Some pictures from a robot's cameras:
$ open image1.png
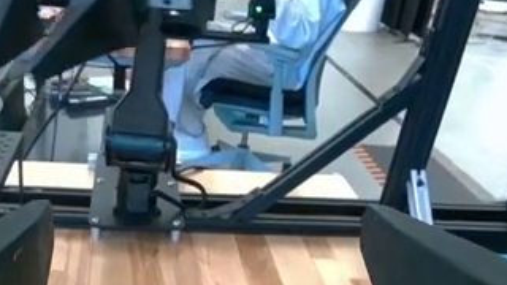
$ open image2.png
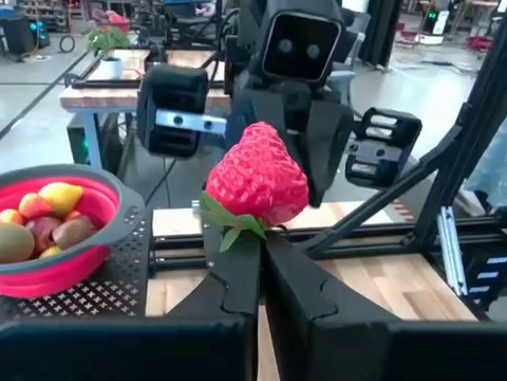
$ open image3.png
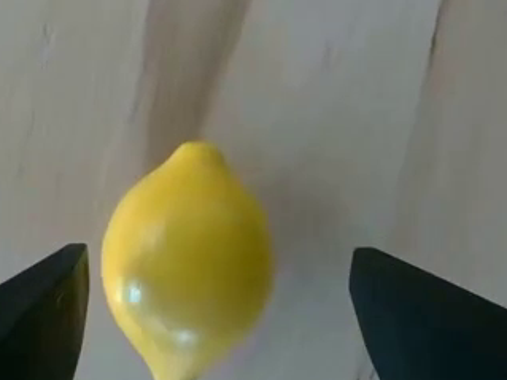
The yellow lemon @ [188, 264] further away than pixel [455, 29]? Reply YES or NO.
NO
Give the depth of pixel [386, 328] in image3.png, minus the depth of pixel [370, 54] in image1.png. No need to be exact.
-210 inches
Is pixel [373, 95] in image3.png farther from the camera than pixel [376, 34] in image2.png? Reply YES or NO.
NO
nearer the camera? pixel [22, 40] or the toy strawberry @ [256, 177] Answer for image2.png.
the toy strawberry @ [256, 177]
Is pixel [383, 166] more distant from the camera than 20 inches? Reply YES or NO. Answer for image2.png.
NO
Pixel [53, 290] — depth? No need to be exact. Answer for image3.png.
3 inches
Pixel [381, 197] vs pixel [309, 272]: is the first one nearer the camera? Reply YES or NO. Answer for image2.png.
NO
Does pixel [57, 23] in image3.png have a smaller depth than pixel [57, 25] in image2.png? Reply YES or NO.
YES
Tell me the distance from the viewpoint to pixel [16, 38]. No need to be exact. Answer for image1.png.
12 inches
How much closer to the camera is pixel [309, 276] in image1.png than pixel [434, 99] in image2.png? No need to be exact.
163 inches
